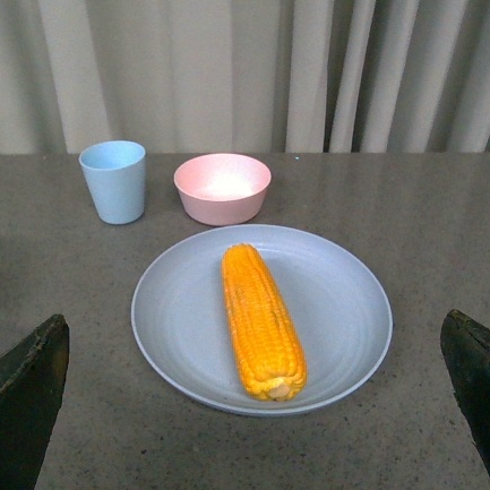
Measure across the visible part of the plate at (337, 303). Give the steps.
Actual size ≈ 21.4 cm
Edges: (131, 320), (392, 320)
Apparent size = 392 - 131 = 261 px
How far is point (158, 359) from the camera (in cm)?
35.1
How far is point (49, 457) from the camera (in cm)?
30.8
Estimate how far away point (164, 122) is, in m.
0.72
